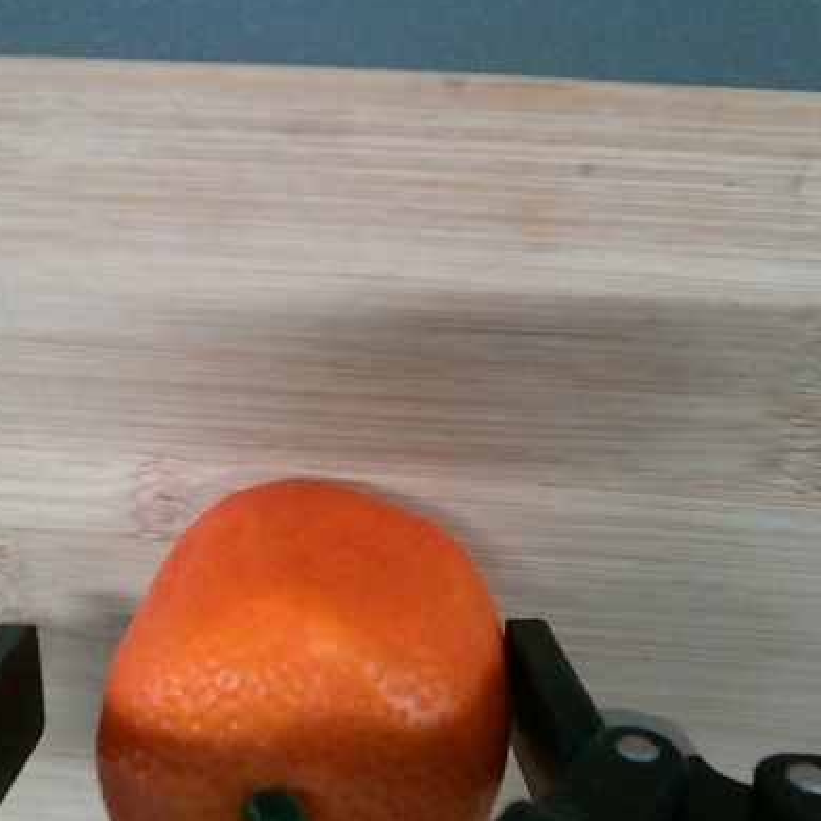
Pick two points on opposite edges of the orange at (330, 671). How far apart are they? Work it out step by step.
Real span ≈ 6.4 cm
Endpoints: (109, 671), (503, 671)
Apparent span = 503 - 109 = 394 px
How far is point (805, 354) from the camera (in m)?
0.145
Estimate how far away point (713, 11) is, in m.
0.142
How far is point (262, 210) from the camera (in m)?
0.145
